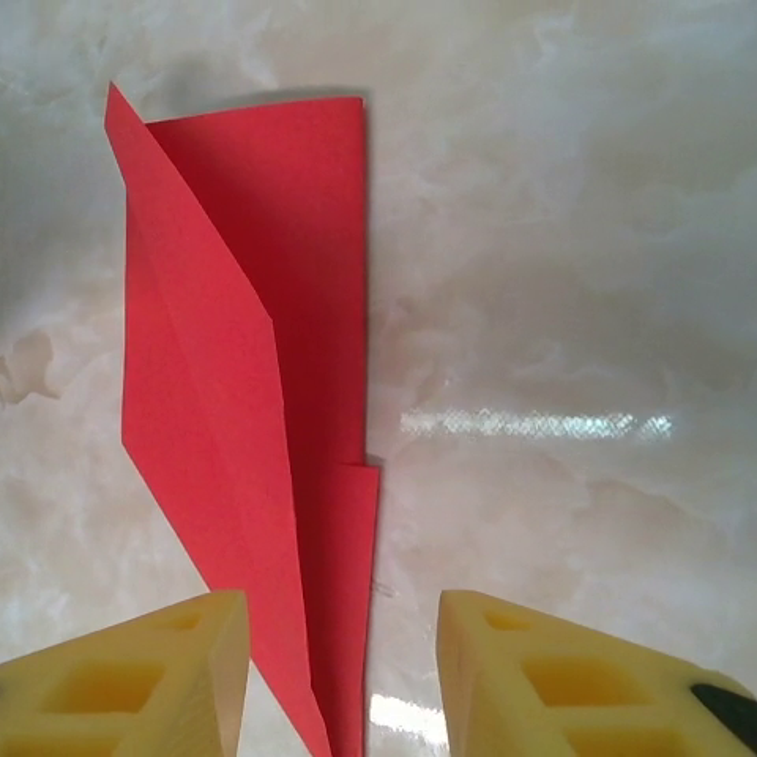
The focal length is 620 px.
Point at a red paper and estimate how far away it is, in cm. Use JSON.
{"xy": [243, 382], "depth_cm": 16.9}
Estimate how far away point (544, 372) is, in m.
0.14
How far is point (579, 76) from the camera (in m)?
0.14
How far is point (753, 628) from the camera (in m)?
0.12
